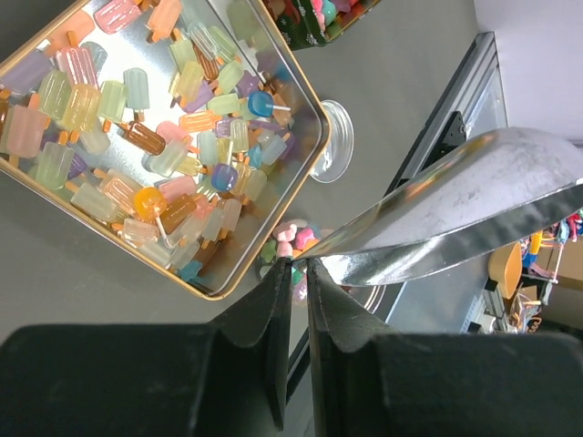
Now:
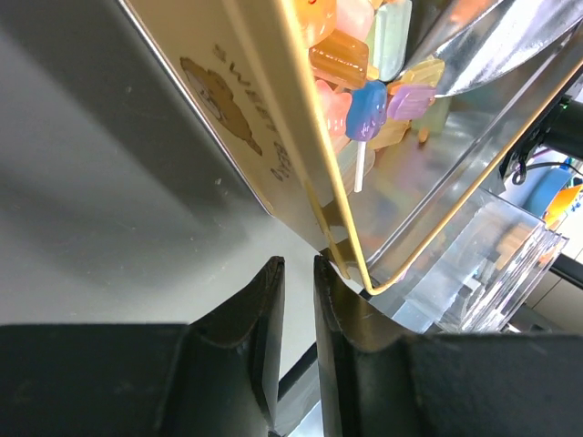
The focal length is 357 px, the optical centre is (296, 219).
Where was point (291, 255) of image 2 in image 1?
hidden
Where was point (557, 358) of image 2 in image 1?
on the gripper
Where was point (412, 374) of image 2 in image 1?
on the gripper
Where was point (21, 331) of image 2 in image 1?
on the gripper
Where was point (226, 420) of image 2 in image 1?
on the gripper
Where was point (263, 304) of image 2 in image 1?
on the gripper
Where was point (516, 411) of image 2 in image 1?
on the gripper
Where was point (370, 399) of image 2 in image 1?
on the gripper
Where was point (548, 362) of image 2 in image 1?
on the gripper
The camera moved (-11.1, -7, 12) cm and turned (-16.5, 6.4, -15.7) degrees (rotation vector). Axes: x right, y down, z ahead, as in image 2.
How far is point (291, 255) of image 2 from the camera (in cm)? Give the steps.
In image 1: hidden, so can't triangulate
Depth by eye ~ 19.5 cm
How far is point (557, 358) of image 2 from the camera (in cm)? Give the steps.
In image 1: it moves with the camera, so can't triangulate
Depth by eye ~ 3.1 cm
